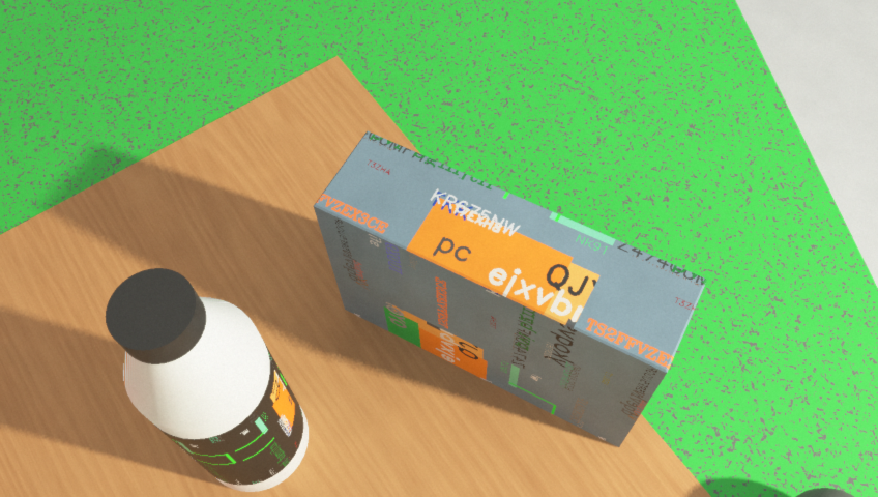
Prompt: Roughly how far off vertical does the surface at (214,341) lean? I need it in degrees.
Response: 23 deg

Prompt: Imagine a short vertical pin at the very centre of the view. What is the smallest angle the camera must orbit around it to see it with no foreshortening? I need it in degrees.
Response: 61 deg

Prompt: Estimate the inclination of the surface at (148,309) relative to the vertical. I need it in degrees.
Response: 90 deg

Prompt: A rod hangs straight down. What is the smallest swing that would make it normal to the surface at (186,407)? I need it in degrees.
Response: 67 deg

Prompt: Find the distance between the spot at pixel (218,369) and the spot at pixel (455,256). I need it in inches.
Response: 4.1 inches

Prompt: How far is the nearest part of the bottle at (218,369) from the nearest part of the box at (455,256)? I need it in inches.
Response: 2.1 inches

